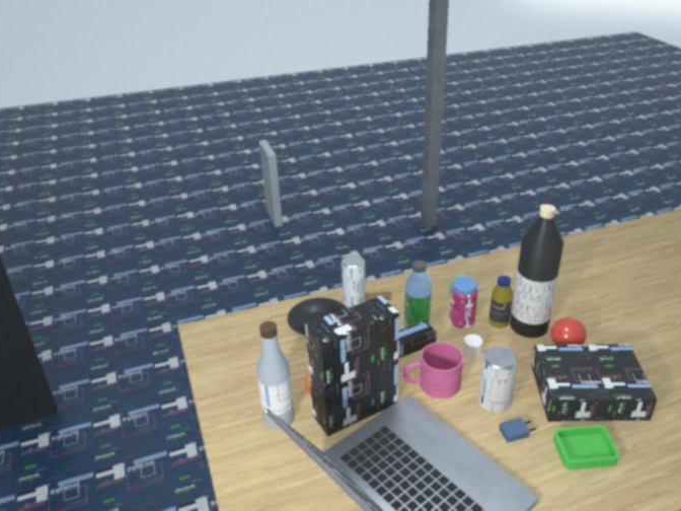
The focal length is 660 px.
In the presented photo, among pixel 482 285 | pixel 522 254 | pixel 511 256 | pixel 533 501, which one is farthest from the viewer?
pixel 511 256

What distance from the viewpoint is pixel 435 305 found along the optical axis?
1569 mm

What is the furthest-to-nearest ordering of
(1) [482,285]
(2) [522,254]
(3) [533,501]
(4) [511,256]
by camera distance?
(4) [511,256]
(1) [482,285]
(2) [522,254]
(3) [533,501]

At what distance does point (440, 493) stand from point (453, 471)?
0.172 feet

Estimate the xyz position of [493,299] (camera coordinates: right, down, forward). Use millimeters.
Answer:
(344, 100, 1462)

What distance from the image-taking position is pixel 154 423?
236.2 cm

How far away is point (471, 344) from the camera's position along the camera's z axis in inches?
54.63

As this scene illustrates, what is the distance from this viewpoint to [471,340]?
55.06 inches

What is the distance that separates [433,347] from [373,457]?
0.272 m

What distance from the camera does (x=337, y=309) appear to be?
155.0cm

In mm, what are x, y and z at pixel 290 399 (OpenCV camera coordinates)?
(-94, 273, 1246)

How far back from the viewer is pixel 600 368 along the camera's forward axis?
1.284 meters

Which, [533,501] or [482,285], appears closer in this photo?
[533,501]

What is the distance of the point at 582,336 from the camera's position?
1.377 meters

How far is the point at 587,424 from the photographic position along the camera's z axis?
1.241 meters

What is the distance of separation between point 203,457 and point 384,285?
3.398 ft

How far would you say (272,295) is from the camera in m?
2.968

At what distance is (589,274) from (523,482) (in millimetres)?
700

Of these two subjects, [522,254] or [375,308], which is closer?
[375,308]

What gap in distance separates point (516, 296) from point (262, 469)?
2.141 feet

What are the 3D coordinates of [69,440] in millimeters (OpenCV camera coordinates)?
(-928, 635, 2314)

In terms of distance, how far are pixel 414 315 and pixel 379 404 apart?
9.94 inches
